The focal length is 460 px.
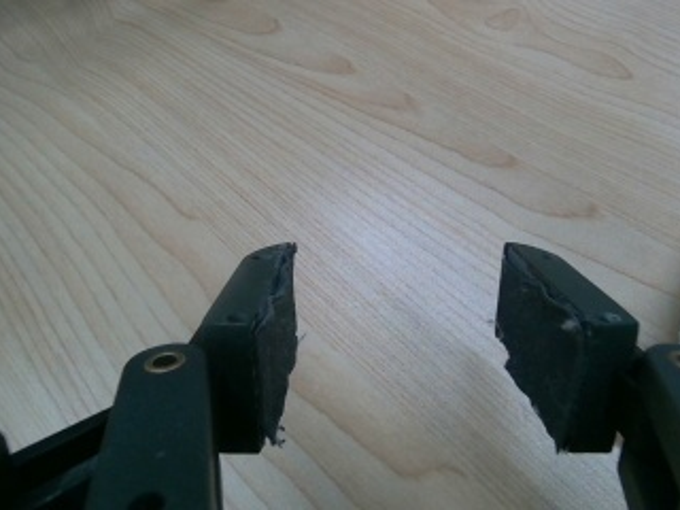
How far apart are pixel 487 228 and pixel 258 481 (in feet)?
0.368

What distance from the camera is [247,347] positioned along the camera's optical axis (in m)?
0.071

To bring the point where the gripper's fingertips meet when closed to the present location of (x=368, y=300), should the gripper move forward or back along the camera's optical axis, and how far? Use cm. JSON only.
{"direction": "forward", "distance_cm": 4.7}

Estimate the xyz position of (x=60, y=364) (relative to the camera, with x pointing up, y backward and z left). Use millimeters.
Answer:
(-41, -178, 106)

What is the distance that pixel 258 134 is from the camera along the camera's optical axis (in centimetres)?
20.0

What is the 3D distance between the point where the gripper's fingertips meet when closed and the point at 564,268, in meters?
0.040

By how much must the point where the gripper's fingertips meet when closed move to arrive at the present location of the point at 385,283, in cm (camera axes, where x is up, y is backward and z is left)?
(-0.1, -4.8, -0.2)

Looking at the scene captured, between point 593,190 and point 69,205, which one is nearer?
point 593,190

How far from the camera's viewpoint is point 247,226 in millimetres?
183

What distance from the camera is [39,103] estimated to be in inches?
9.51

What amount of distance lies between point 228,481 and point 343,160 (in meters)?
0.122

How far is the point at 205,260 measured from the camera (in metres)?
0.181

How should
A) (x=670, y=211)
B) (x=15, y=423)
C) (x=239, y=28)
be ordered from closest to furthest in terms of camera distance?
(x=670, y=211), (x=15, y=423), (x=239, y=28)

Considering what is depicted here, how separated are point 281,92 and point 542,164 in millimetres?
115

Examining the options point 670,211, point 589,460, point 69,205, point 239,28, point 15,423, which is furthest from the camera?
point 239,28

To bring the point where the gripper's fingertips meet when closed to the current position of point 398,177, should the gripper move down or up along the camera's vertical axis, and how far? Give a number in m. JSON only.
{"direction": "up", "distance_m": 0.038}

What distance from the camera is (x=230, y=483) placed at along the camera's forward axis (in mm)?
146

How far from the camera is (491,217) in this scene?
0.527 ft

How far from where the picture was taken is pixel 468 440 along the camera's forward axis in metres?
0.135

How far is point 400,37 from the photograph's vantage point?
204 millimetres

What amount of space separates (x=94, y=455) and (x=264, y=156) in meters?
0.146

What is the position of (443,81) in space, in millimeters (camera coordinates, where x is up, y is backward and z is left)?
(72, -189, -43)

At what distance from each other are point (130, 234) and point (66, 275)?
0.101 feet

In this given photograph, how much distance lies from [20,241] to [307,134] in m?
0.135

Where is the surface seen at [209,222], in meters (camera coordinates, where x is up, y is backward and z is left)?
(0.013, -0.188, 0.052)

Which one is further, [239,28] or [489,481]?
[239,28]

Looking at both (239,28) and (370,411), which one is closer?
(370,411)
